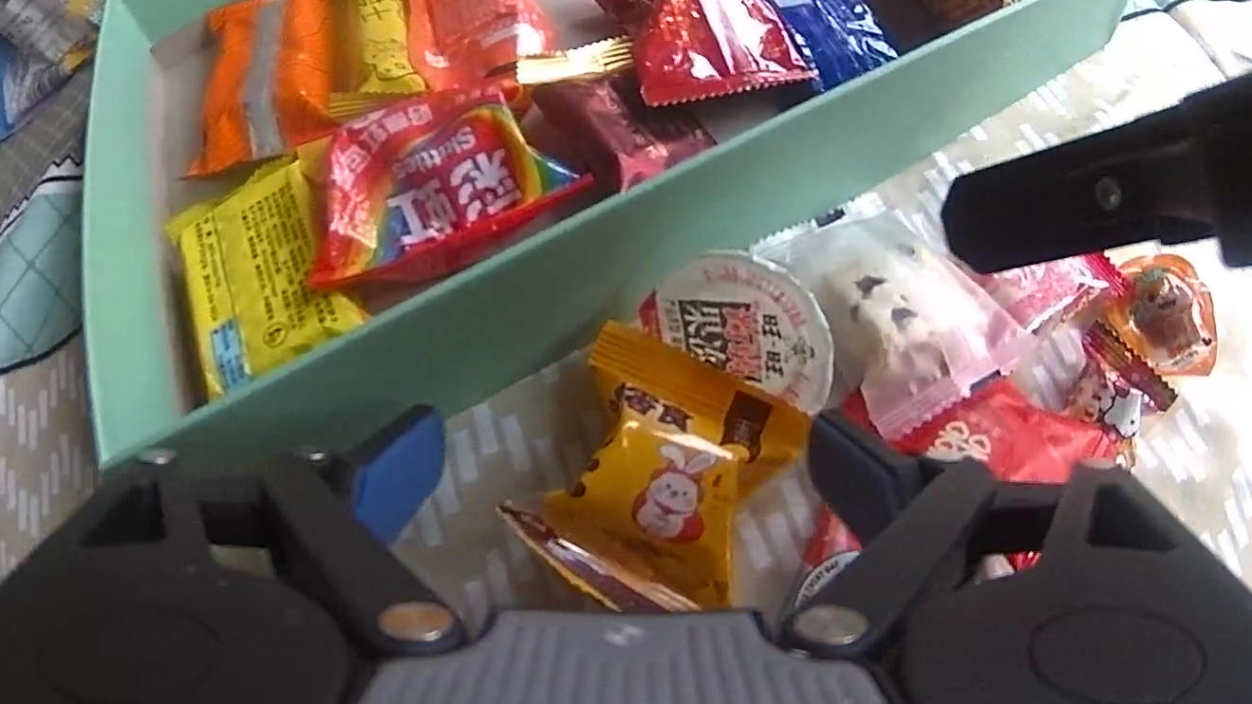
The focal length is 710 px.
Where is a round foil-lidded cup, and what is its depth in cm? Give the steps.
Position in the image: (747, 330)
Endpoints: (668, 278), (833, 360)
Size in the image = sqrt((833 - 668)**2 + (360 - 278)**2) = 184 px
True size ~ 4.5 cm
Depth = focal length * true size / size in the image = 710 * 4.5 / 184 = 17.4 cm
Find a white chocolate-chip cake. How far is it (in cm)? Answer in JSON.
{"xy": [909, 330], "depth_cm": 16.4}
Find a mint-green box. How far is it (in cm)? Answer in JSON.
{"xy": [139, 207], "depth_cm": 20.8}
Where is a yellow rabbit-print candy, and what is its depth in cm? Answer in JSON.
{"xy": [670, 474], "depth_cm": 14.9}
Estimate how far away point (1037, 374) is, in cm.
17.8
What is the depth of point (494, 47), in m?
0.249
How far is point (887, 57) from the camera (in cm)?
22.6
